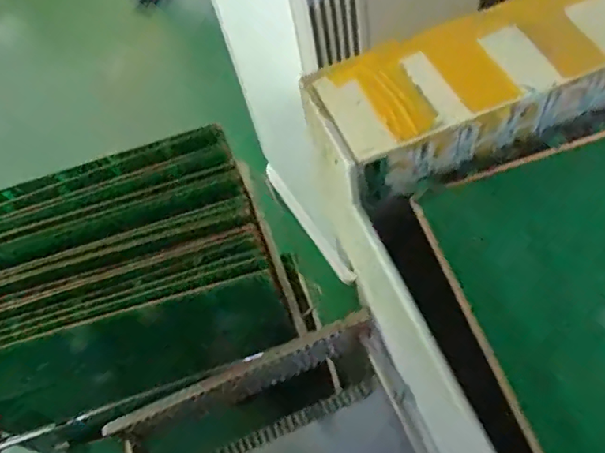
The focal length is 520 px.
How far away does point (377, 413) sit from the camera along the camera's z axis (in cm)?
92.4

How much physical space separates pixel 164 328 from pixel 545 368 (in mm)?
787

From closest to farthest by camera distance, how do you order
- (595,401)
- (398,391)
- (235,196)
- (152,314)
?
(595,401), (398,391), (235,196), (152,314)

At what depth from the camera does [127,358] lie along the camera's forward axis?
1106 millimetres

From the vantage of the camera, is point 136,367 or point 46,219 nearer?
point 46,219

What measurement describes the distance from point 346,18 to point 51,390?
870mm

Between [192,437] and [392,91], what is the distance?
2.392 feet

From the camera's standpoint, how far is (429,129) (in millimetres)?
536

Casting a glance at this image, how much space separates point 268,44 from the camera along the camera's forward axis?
4.966 feet

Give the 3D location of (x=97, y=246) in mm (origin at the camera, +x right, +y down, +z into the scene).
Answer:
(-312, 34, 846)

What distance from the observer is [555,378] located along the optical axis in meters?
0.595

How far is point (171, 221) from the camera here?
0.851 meters

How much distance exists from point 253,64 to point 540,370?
1.204m

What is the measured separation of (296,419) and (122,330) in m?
0.412

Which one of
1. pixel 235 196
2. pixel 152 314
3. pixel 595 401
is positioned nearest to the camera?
pixel 595 401

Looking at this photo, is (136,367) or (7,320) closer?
(7,320)

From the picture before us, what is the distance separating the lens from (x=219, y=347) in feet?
3.797

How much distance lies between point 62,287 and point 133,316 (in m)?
0.295

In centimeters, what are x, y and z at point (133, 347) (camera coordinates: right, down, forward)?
(-34.5, 25.4, 110.8)

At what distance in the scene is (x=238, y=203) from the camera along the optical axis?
84.6 cm

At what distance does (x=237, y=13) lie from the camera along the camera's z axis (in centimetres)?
145.4

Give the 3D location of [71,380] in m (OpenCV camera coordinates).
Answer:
(-0.447, 0.305, 1.052)
